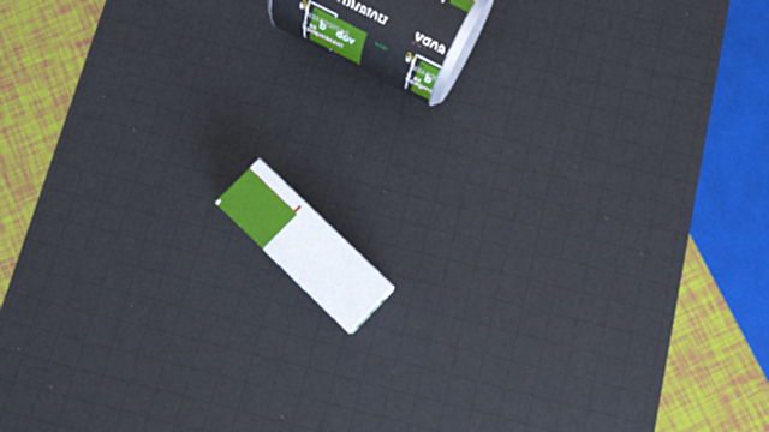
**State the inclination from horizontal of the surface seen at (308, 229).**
approximately 0 deg

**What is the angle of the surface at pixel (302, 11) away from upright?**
approximately 32 deg

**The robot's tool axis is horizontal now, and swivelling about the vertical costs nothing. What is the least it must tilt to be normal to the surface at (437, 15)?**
approximately 80 deg

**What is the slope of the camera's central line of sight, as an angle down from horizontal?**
approximately 80 deg

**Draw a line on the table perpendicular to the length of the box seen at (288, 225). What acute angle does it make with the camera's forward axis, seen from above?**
approximately 44 deg

